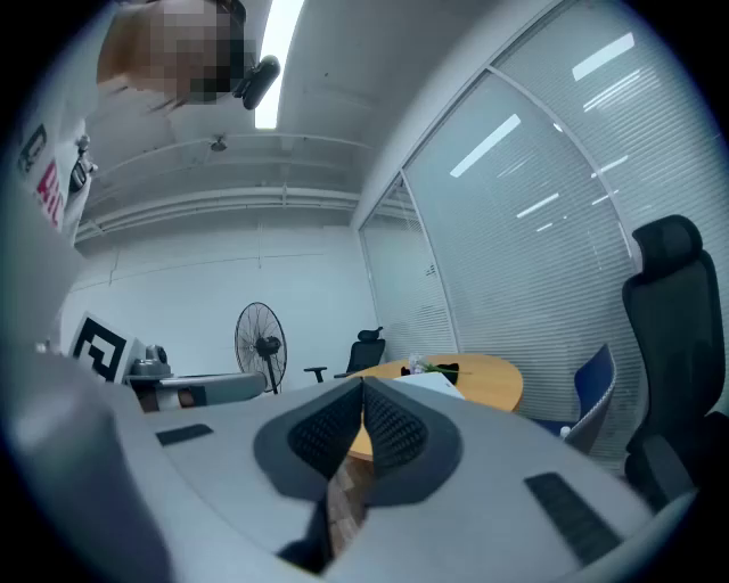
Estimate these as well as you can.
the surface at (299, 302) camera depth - 201.2cm.
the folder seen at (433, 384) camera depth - 60.2cm.
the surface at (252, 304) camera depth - 132.6cm.
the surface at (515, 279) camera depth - 75.6cm.
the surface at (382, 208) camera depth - 183.9cm.
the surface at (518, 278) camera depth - 73.7cm.
